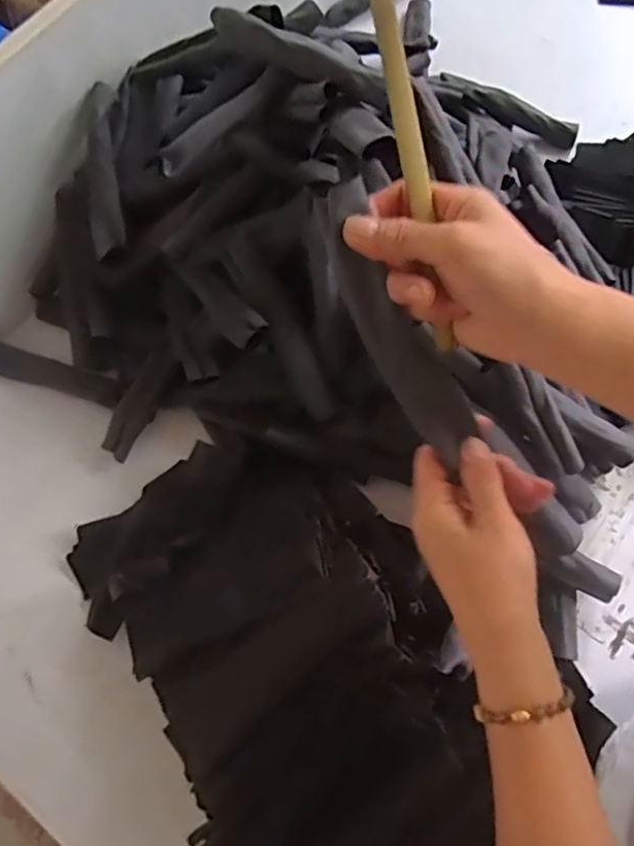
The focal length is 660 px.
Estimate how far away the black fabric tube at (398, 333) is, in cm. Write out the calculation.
Edge pixels: (329, 193), (458, 462)
Real span ≈ 17.2 cm
Span in pixels = sqrt((458 - 329)^2 + (462 - 193)^2) = 298 px
Depth = focal length * real span / span in pixels = 660 * 17.2 / 298 = 38.1 cm
